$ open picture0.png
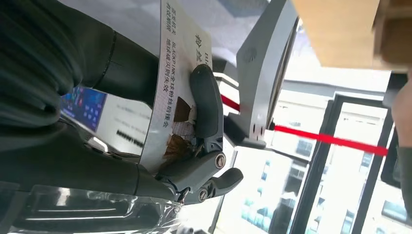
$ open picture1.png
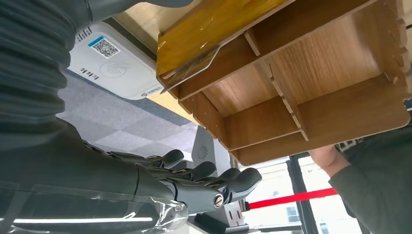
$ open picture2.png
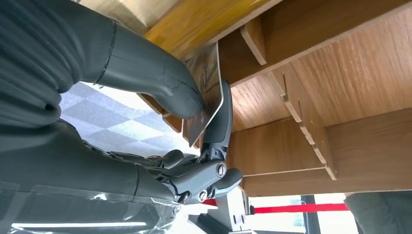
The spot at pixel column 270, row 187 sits 25.7 cm from the camera.
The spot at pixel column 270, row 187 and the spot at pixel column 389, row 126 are 13.7 cm apart.
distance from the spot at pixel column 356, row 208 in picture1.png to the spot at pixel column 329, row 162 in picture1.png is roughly 17.4 cm
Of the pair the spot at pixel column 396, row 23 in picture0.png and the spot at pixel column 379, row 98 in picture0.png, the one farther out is the spot at pixel column 379, row 98 in picture0.png.
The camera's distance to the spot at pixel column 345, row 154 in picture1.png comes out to 82.2 cm.
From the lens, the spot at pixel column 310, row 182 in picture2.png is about 23.1 cm away.
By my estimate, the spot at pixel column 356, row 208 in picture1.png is 72.6 cm from the camera.
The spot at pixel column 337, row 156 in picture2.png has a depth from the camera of 22.3 cm.
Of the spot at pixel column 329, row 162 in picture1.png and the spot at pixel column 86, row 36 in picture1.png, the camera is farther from the spot at pixel column 329, row 162 in picture1.png.
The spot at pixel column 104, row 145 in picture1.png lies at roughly 286.1 cm from the camera.
